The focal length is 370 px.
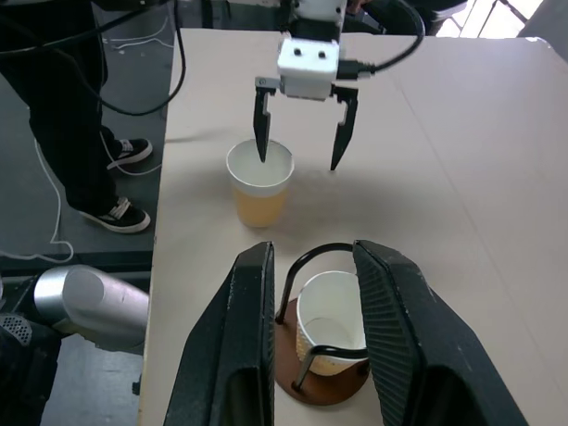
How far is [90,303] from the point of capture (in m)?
0.47

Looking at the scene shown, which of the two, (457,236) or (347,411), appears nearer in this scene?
(347,411)

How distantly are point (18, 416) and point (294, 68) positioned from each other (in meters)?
0.44

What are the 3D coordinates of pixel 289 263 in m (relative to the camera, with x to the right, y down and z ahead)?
(0.006, 0.057, 0.413)

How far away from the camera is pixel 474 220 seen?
0.48 metres

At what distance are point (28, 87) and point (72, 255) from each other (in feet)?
2.03

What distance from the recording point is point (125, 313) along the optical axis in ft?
1.68

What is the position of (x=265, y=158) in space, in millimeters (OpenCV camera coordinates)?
(-20, -59, 397)

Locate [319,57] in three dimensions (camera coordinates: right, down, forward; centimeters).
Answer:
(2.7, -12.1, 28.4)

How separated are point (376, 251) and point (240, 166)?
324mm

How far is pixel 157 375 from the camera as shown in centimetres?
32.7

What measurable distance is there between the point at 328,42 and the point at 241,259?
0.26 metres

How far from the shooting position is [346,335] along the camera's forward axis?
0.36 m

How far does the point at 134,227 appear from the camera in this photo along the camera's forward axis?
134.9 cm

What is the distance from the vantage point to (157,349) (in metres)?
0.34

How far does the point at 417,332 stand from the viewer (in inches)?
2.50

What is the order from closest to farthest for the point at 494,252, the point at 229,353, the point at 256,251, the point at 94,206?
the point at 229,353
the point at 256,251
the point at 494,252
the point at 94,206

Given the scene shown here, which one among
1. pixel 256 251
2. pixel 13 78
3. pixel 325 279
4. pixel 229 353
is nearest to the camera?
pixel 229 353

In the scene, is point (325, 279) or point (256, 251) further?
point (325, 279)

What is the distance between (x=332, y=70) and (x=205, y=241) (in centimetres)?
23.4

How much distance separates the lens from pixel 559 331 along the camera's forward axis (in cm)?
39.6

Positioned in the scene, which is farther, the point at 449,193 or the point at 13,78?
the point at 13,78
